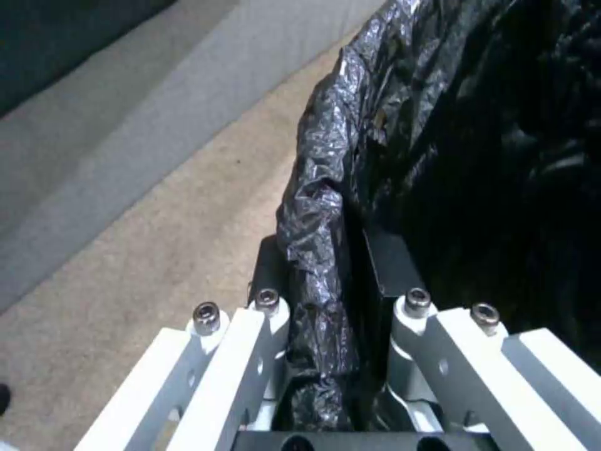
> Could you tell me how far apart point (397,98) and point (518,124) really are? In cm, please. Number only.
8
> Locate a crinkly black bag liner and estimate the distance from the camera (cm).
(319,250), 10 cm
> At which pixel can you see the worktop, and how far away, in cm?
Not found.
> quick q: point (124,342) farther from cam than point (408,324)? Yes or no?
Yes.
